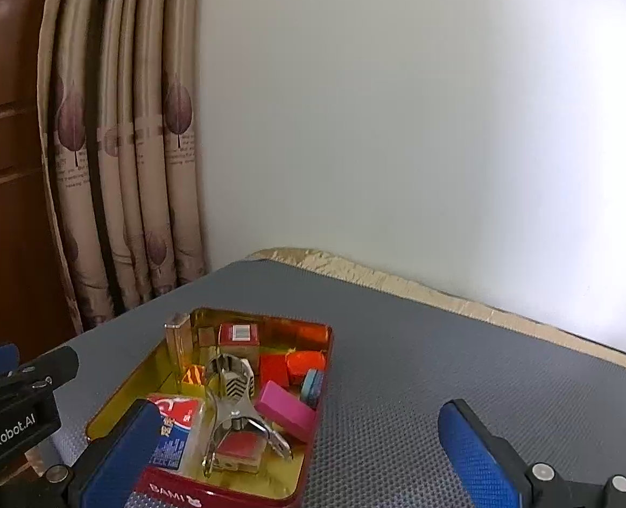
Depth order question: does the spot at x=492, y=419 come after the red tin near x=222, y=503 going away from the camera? Yes.
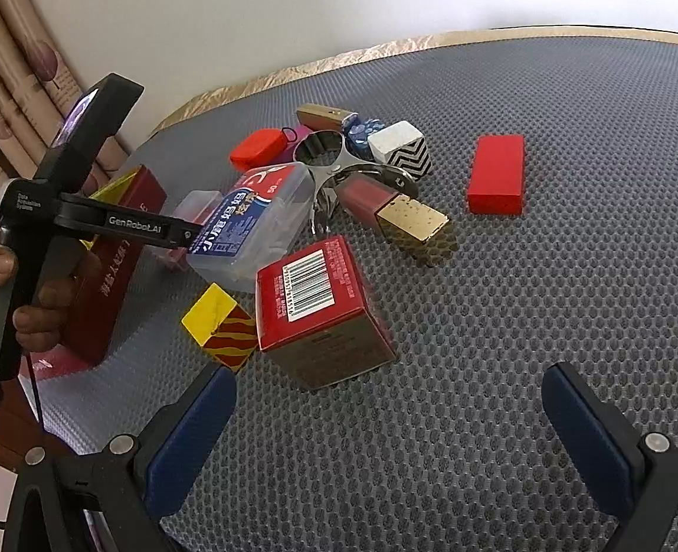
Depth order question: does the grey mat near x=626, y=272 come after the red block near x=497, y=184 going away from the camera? No.
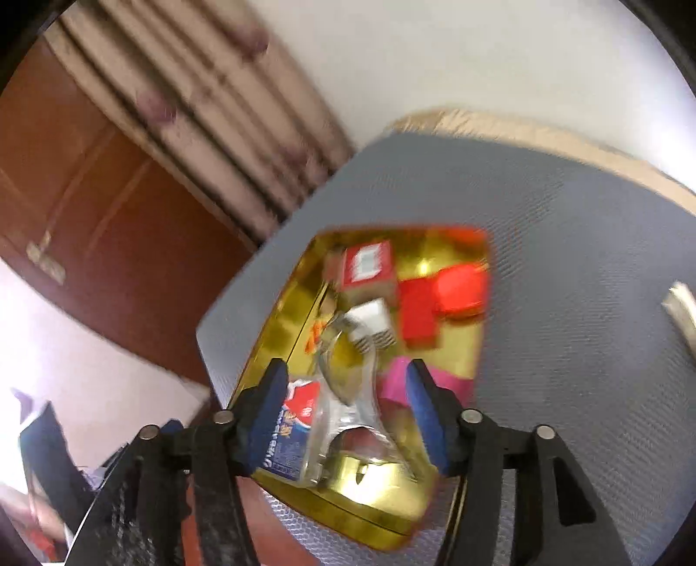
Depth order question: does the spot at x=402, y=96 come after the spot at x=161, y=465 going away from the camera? Yes.
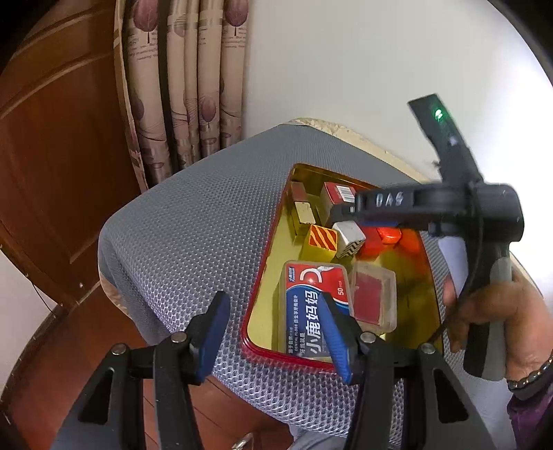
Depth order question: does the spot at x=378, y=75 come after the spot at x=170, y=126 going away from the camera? No.
